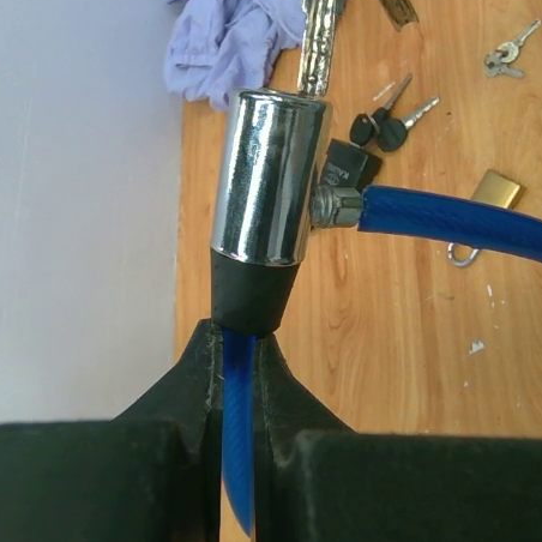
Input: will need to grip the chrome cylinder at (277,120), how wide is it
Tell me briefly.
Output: About 2.1 cm.
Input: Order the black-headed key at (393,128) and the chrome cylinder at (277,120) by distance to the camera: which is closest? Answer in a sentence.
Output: The closer one is the chrome cylinder.
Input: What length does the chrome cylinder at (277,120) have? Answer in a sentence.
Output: I make the chrome cylinder at (277,120) about 3.8 cm.
